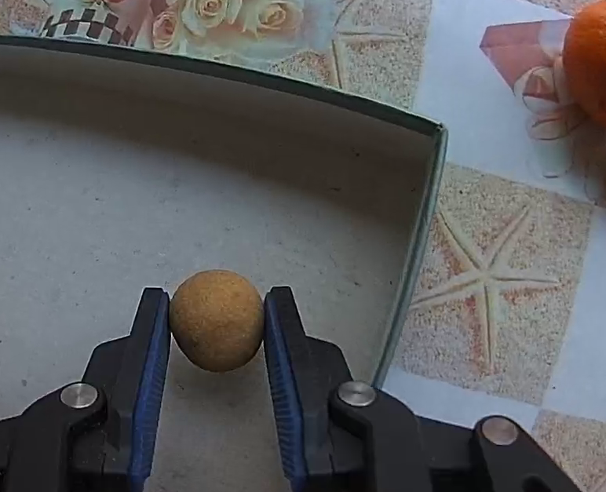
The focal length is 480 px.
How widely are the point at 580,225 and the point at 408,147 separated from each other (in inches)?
2.51

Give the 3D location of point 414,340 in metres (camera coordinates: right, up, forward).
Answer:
(0.034, -0.028, 0.139)

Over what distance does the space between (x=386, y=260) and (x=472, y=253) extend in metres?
0.026

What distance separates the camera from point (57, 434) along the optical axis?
0.210ft

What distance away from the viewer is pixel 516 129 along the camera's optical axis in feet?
0.453

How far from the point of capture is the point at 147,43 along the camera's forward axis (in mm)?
159

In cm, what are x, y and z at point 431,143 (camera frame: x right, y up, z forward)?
(3.2, 2.4, 11.5)

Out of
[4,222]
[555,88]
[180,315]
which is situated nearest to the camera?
[180,315]

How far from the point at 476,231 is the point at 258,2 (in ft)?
0.347

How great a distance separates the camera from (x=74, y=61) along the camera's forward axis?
0.136 metres

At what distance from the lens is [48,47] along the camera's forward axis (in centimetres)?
13.1

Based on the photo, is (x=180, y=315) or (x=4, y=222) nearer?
(x=180, y=315)

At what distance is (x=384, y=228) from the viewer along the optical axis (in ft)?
0.460

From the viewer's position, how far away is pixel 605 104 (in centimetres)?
11.6

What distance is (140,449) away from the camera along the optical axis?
0.230 feet

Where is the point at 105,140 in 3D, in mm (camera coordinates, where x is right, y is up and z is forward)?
(-68, 36, 155)

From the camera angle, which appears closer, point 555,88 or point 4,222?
point 555,88

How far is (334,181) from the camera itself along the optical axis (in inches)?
5.63

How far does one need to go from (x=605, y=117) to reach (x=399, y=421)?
10.8cm

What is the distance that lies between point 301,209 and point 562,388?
0.331 feet

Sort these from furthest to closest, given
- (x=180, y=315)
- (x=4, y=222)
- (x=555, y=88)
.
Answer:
(x=4, y=222) > (x=555, y=88) > (x=180, y=315)

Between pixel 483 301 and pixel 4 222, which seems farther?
pixel 4 222

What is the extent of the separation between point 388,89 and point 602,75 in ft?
0.223
